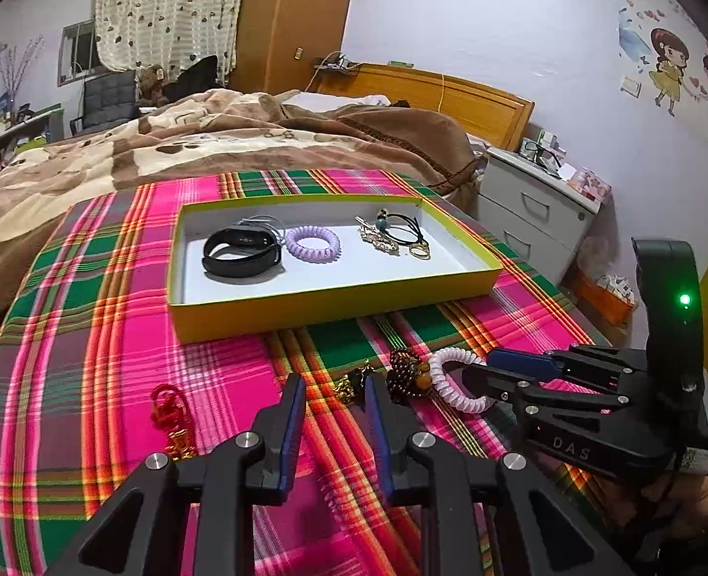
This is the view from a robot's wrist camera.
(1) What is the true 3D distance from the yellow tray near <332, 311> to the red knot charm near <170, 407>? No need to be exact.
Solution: They're about 12 centimetres apart.
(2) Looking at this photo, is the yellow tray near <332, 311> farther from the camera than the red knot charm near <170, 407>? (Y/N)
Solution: Y
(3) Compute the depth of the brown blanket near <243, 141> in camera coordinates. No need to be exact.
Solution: Depth: 77 centimetres.
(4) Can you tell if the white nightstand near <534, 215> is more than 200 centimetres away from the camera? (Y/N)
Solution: N
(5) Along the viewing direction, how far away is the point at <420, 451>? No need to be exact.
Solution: About 7 centimetres.
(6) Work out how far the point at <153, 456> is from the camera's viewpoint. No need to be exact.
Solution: Estimated at 6 centimetres.
